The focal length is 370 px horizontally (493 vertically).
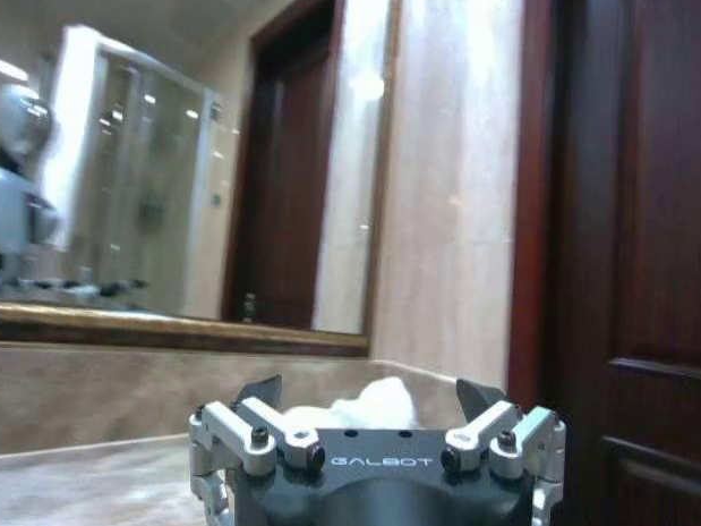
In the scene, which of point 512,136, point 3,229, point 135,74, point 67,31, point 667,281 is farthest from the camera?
point 135,74

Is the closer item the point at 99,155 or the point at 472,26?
the point at 472,26

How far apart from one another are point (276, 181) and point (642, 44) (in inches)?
55.32

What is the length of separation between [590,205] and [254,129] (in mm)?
1564

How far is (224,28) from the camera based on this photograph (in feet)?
7.306

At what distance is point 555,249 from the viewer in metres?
0.864

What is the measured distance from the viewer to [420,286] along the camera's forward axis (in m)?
1.070

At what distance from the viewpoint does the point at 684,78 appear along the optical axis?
2.558 feet

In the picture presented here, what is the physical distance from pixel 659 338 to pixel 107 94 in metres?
2.489

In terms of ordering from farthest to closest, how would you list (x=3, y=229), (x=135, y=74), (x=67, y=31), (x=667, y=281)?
(x=135, y=74) → (x=67, y=31) → (x=3, y=229) → (x=667, y=281)

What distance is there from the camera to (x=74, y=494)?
1.508 ft

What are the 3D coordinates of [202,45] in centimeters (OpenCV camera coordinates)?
(-98.4, -108.0, 244.6)

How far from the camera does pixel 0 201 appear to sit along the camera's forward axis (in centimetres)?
114.6

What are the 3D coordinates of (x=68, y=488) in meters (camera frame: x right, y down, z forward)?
(-0.364, 0.217, 0.472)

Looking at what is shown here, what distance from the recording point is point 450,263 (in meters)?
1.012

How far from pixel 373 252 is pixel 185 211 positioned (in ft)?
5.201

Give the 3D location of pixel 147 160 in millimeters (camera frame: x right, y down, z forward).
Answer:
(-1069, -406, 1942)

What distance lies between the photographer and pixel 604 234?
0.844 meters

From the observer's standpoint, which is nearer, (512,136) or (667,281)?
(667,281)

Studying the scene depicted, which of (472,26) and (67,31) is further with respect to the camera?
(67,31)

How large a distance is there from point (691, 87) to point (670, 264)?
0.283 meters

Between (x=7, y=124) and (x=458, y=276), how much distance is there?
1463 millimetres

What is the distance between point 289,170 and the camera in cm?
174.0
